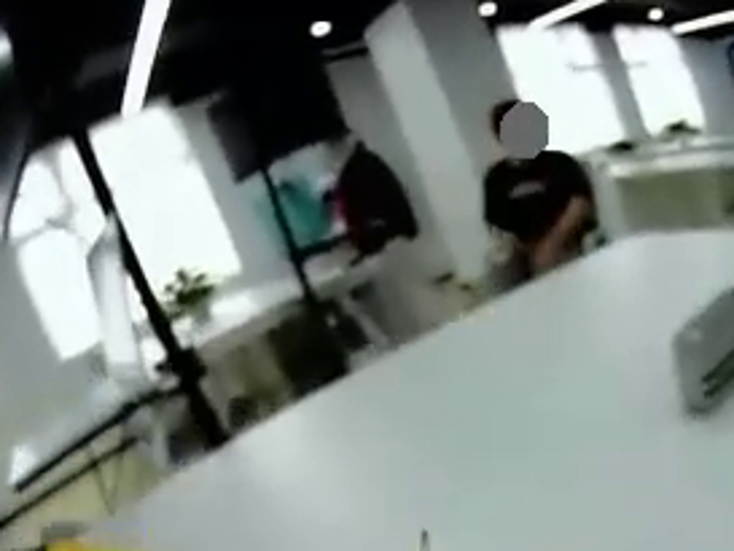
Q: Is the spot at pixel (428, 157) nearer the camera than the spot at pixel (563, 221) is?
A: No
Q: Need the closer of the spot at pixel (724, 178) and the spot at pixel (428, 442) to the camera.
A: The spot at pixel (428, 442)
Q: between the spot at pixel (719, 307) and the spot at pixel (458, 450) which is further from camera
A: The spot at pixel (458, 450)
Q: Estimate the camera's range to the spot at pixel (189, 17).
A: 3.39 metres
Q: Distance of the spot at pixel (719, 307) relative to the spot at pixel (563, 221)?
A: 1.99 metres
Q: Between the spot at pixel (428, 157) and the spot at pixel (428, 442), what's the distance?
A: 3.81 metres
